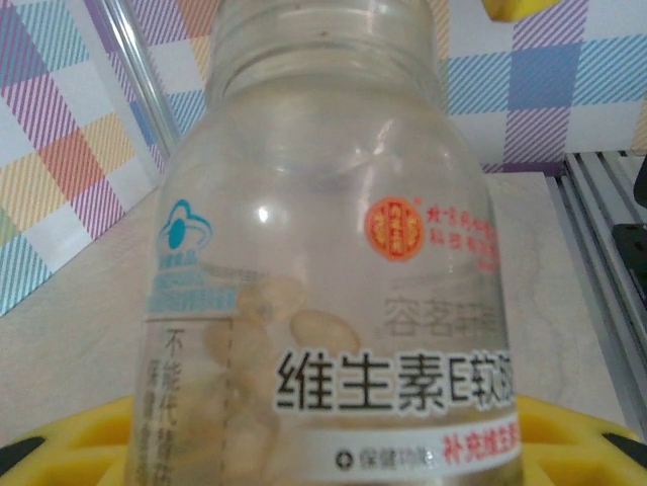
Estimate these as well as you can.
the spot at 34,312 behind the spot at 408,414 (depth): 48.6 centimetres.
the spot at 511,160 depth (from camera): 65.8 centimetres.
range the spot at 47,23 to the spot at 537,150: 79.3 centimetres.
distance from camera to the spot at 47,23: 60.4 centimetres.
